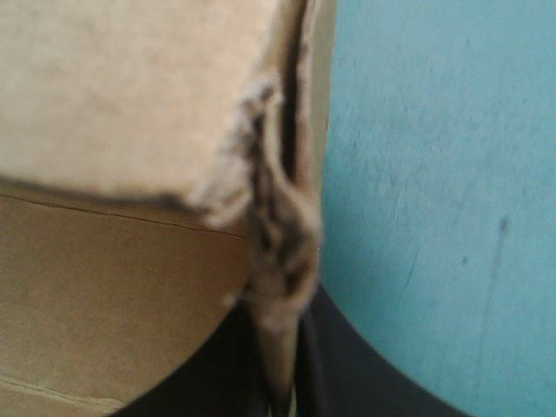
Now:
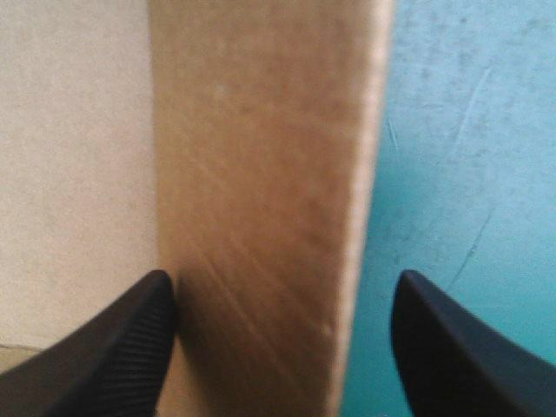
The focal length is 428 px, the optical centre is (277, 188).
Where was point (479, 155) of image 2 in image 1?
[406, 224]
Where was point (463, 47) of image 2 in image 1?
[391, 176]
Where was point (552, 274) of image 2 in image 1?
[457, 287]
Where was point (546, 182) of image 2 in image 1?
[441, 237]
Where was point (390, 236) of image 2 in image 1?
[368, 269]
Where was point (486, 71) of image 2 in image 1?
[403, 186]
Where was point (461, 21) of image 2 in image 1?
[388, 165]
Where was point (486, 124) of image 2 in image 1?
[407, 210]
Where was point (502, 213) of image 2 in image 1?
[423, 254]
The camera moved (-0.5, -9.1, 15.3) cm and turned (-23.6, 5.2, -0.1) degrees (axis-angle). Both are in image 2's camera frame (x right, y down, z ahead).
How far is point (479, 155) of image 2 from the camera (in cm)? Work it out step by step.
In image 1: (406, 224)
Lens distortion: small
Corrected for the turn = (406, 224) rotated by (23.6, -5.2, 0.1) degrees = (370, 44)
Disparity in y = 44 - 155 = -111 px
Pixels from centre = 44 - 188 = -144 px
Depth = (focal length × move down - pixels from centre × move ahead) / disparity = (428 × (-9.1) - (-144) × 15.3) / (-111) = (-3894.8 - (-2203.2)) / (-111) = -1691.6 / (-111) = 15.2 cm
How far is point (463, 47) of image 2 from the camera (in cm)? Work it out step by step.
In image 1: (391, 176)
Lens distortion: small
Corrected for the turn = (391, 176) rotated by (23.6, -5.2, 0.1) degrees = (359, -11)
Disparity in x = 359 - 463 = -104 px
Pixels from centre = 359 - 277 = 82 px
Depth = (focal length × move right - pixels from centre × move ahead) / disparity = (428 × (-0.5) - 82 × 15.3) / (-104) = (-214 - 1254.6) / (-104) = -1468.6 / (-104) = 14.1 cm
